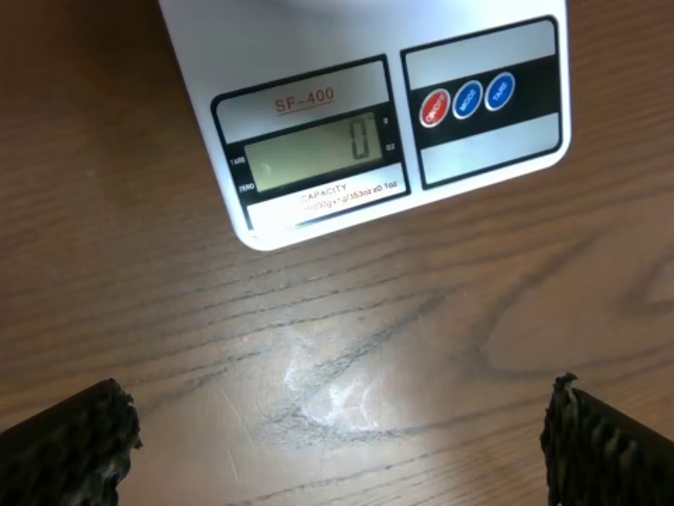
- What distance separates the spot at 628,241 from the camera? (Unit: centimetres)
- 23.5 centimetres
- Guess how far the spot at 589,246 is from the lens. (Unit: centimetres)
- 23.0 centimetres
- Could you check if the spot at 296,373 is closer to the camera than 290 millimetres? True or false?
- True
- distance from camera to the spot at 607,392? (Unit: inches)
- 10.0 inches
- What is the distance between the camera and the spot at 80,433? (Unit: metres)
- 0.082 metres
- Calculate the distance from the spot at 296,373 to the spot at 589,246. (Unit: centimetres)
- 16.0 centimetres
